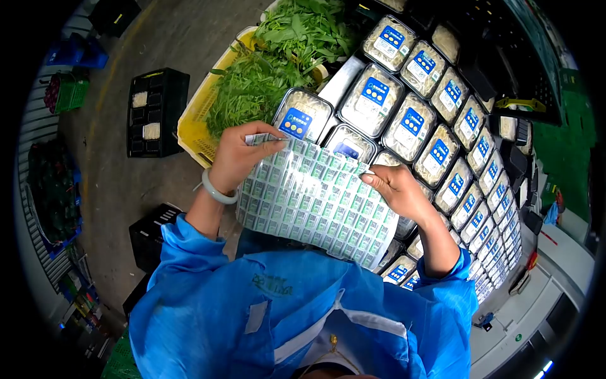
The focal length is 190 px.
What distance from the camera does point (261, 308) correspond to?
176 mm

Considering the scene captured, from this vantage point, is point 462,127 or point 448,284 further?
point 462,127

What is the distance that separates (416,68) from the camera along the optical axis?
378 millimetres

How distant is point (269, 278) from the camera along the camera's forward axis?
0.246 metres

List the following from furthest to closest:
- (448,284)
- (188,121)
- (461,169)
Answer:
(188,121) → (461,169) → (448,284)

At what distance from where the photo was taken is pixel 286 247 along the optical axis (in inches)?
20.71

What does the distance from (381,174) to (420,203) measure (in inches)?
2.99

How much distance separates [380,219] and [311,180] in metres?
0.128

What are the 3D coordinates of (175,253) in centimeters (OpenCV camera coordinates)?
(-21.9, 10.3, 25.5)

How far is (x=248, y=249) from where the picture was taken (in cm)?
55.2

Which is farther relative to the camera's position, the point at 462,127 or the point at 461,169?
the point at 461,169

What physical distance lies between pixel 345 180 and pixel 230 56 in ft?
2.271

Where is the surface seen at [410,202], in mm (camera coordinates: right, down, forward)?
(152, 16, 257)

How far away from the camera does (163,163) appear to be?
110.4 cm

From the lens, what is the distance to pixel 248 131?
0.252 meters

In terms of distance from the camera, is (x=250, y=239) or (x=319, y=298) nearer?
(x=319, y=298)

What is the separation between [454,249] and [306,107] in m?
0.437

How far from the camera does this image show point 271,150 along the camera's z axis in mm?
273

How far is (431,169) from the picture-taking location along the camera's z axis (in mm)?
476

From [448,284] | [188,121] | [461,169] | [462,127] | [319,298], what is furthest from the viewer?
[188,121]

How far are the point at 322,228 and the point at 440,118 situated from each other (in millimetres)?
454

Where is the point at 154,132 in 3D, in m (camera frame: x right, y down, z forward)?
(-0.915, -0.354, 0.854)

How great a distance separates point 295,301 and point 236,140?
22.7cm
